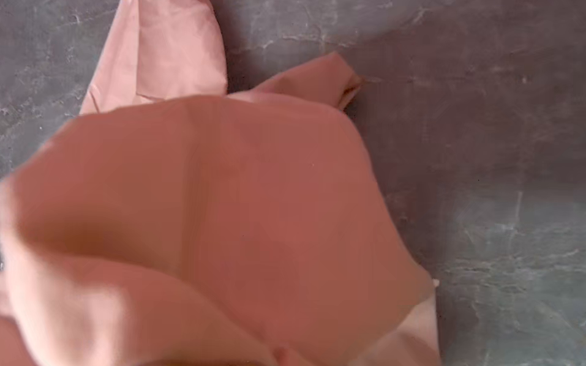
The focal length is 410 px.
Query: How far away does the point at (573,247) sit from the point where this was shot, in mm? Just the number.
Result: 253
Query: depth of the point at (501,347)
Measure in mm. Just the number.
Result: 247
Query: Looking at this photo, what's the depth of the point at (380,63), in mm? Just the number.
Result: 326
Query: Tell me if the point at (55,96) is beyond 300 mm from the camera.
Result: Yes
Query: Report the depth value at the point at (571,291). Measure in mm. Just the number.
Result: 246
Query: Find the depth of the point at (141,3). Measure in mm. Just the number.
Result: 369
